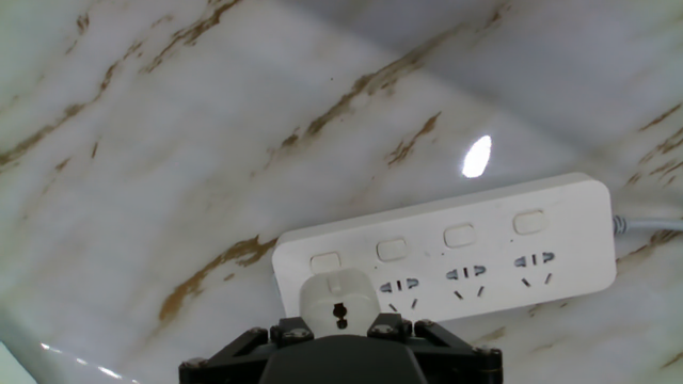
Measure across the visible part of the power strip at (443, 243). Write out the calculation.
Real size ≈ 7.6 cm
Endpoints: (435, 201), (458, 317)
Size in the image = √((458 − 435)² + (317 − 201)²) = 118 px
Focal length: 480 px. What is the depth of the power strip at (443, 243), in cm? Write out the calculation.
Distance from the camera = focal length × real size ÷ size in the image = 480 × 7.6 ÷ 118 = 30.9 cm
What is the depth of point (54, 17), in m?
0.292
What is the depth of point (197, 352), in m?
0.349
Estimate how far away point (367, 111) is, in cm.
30.6
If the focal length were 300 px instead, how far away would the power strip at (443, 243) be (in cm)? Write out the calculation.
Distance from the camera = focal length × real size ÷ size in the image = 300 × 7.6 ÷ 118 = 19.3 cm
